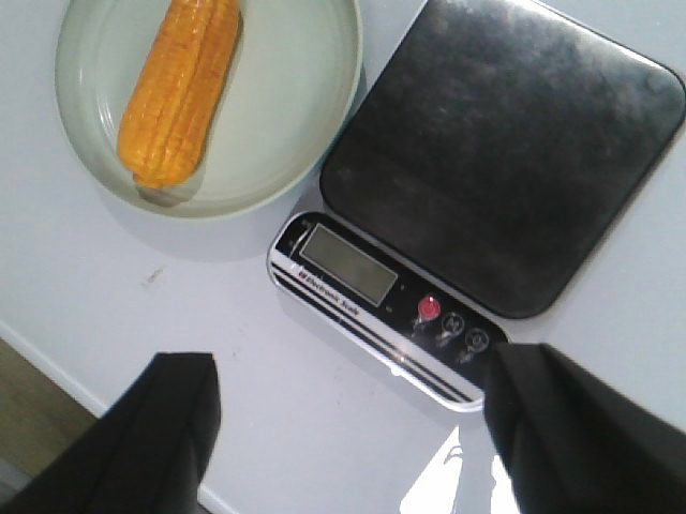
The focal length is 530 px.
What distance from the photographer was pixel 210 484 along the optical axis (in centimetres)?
32.8

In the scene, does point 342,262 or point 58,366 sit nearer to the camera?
point 342,262

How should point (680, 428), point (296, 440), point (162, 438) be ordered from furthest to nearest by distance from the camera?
1. point (296, 440)
2. point (680, 428)
3. point (162, 438)

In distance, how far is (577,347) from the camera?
0.28 metres

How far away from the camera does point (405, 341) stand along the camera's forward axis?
0.928ft

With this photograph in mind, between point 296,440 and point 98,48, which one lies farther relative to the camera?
point 98,48

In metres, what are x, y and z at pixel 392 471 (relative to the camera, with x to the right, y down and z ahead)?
(0.030, 0.130, 0.303)

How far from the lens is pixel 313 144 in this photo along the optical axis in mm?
311

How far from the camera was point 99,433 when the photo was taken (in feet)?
0.28

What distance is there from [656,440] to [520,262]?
190 mm

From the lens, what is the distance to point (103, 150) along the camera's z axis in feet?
1.11

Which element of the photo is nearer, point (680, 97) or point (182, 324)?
point (680, 97)

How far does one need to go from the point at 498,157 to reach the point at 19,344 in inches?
13.15

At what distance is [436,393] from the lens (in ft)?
0.91

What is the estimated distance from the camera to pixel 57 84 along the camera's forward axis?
333 millimetres

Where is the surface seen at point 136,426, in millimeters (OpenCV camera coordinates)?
(-33, 30, 86)

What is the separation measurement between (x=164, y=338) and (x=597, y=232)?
259 millimetres

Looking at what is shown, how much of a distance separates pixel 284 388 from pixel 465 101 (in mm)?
194

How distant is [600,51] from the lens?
254mm

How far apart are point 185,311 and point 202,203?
0.231 ft

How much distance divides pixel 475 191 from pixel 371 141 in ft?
0.20

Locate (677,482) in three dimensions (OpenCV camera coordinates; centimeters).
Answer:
(4.2, 3.0, 6.6)

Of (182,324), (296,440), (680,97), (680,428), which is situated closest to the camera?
(680,97)
